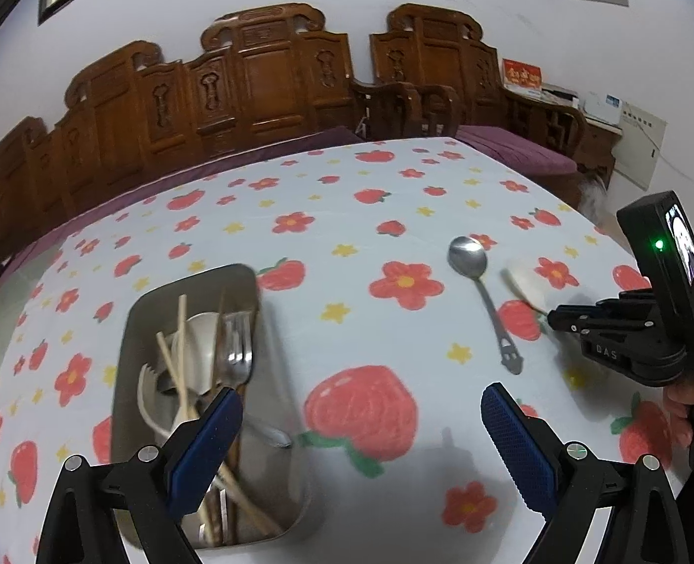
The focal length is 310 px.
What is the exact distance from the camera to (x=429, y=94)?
0.812 m

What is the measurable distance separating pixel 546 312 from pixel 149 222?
61.3cm

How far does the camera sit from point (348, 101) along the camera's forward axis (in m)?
1.148

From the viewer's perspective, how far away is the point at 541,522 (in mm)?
117

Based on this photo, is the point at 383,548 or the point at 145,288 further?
the point at 145,288

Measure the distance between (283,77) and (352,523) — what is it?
53.91 inches

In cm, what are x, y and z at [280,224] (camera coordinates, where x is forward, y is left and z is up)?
(39.6, 8.8, 7.6)

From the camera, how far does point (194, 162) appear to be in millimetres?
1089

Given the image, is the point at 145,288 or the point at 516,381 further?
the point at 145,288

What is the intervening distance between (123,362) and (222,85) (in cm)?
124.0

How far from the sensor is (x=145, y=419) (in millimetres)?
153

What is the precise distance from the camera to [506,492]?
140mm

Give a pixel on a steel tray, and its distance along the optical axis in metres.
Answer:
(130,333), 0.201 metres

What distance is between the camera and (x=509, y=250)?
32.5cm

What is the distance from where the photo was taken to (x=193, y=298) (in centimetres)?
24.8

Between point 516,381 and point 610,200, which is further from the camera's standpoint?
point 610,200

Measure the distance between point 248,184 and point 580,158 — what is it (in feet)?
4.929

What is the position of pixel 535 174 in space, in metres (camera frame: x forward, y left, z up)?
(0.876, -0.652, 0.390)
